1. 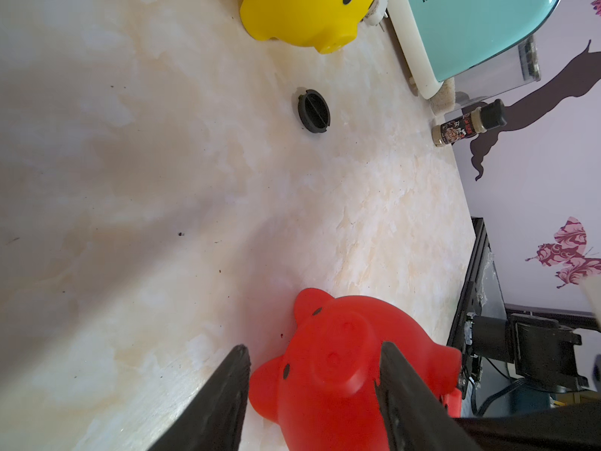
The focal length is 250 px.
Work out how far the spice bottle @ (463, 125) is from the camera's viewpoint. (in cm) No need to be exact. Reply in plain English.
The depth is 41 centimetres.
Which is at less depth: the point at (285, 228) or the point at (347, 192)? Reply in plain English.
It looks like the point at (285, 228) is nearer.
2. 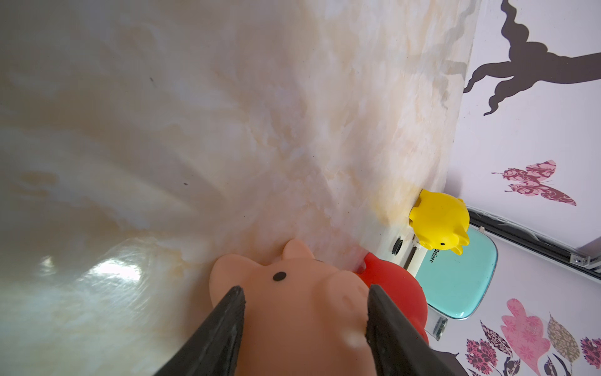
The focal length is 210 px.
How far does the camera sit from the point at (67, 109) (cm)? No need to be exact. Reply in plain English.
6 centimetres, roughly.
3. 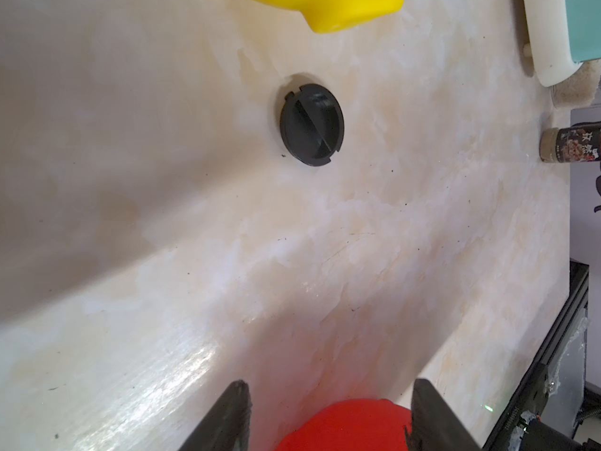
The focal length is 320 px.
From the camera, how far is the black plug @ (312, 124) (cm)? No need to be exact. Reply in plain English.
About 16 centimetres.
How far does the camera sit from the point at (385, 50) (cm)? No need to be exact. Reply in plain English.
19 centimetres or so.
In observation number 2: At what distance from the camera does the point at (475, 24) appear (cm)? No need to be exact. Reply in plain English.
38 centimetres from the camera.
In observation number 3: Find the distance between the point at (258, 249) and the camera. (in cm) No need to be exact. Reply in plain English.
That's 16 centimetres.
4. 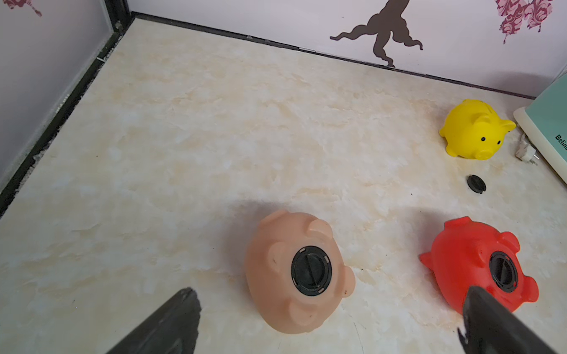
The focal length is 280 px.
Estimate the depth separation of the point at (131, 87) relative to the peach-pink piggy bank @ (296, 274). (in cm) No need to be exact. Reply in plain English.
The point at (131, 87) is farther by 22 centimetres.
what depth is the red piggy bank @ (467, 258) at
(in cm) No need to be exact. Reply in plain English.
About 33 centimetres.
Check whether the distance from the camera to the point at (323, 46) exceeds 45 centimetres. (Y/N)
Y
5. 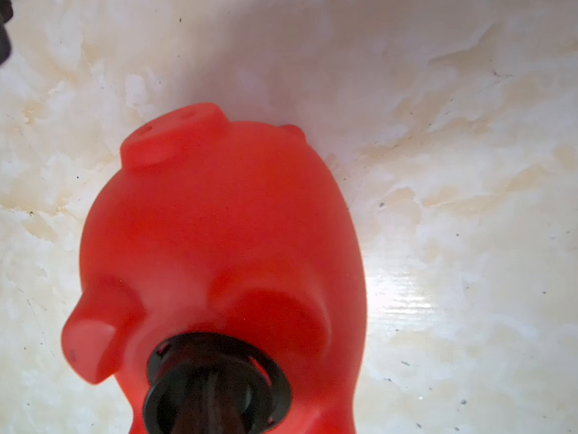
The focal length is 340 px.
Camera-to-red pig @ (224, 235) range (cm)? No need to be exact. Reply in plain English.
Maybe 9 centimetres.
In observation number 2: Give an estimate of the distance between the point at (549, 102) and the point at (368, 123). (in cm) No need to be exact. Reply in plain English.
roughly 50 centimetres
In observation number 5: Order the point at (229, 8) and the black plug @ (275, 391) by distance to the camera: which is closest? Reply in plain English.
Should be the black plug @ (275, 391).
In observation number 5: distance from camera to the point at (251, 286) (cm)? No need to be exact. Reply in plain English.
I'd say 9 centimetres.
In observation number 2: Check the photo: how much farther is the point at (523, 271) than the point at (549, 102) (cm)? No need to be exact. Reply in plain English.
The gap is 29 centimetres.
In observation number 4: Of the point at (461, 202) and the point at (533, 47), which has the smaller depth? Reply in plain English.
Going with the point at (461, 202).
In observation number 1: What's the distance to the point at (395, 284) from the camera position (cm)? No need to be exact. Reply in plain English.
It's about 31 centimetres away.
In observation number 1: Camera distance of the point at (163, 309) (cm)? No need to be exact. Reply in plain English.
That's 14 centimetres.
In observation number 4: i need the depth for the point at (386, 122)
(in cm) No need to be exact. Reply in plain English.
Depth: 56 centimetres.
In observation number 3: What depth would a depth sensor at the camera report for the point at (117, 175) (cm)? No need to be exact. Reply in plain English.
It's roughly 12 centimetres from the lens.
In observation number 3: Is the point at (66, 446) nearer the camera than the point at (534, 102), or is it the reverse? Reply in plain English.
It looks like the point at (66, 446) is nearer.
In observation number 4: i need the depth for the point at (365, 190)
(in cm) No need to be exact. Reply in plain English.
It's 47 centimetres away.
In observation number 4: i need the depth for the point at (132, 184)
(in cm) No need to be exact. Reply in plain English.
Estimated at 42 centimetres.
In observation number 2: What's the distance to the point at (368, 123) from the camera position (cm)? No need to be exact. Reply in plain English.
Depth: 20 centimetres.
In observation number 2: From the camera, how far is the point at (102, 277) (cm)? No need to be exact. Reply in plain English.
Roughly 8 centimetres from the viewpoint.
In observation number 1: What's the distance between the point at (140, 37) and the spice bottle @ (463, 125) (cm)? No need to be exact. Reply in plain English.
Best guess: 46 centimetres.
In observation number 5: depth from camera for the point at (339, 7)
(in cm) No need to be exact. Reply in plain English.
It's 16 centimetres away.
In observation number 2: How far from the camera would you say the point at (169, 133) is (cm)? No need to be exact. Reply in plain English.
8 centimetres, roughly.
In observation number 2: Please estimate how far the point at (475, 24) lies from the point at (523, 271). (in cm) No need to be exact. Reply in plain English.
~78 centimetres
